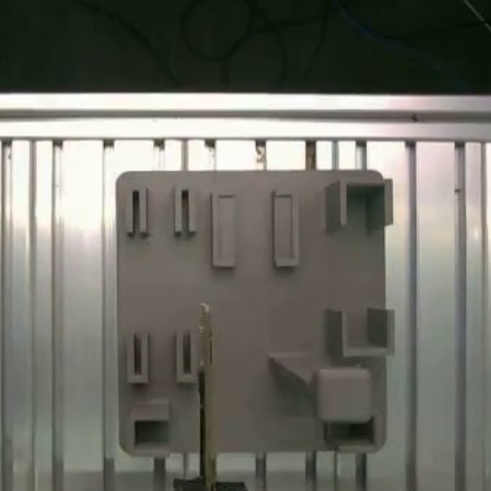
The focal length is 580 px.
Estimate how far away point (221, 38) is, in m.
1.29
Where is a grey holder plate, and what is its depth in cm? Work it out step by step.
Location: (276, 247)
Edge pixels: (253, 171), (256, 452)
Size in pixels = sqrt((256 - 253)**2 + (452 - 171)**2) = 281 px
True size ~ 21.7 cm
Distance from the camera = focal length * true size / size in pixels = 580 * 21.7 / 281 = 44.8 cm
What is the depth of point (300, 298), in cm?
44.7
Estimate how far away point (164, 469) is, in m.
0.45
